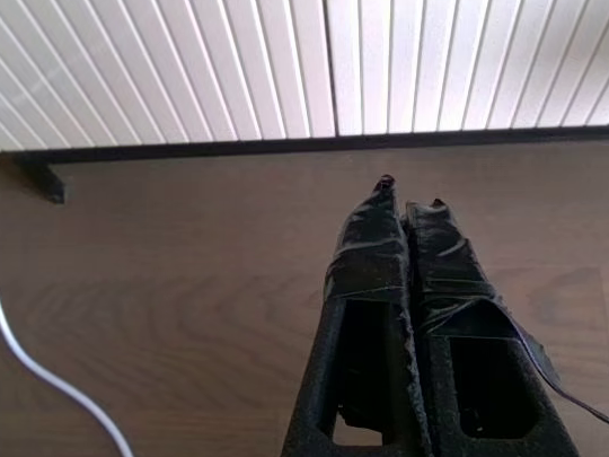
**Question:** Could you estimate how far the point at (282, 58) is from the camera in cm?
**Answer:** The depth is 54 centimetres.

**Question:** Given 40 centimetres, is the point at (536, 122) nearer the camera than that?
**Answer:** No

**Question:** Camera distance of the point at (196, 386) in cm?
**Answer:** It's 73 centimetres away.

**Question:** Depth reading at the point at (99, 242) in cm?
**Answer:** Maybe 80 centimetres.

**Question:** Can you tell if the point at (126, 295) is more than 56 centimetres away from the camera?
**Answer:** Yes

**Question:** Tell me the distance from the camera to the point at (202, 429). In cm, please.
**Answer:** Its depth is about 71 centimetres.

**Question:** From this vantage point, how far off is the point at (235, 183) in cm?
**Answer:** Its depth is about 81 centimetres.

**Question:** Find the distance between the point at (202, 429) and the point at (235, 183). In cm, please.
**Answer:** About 26 centimetres.

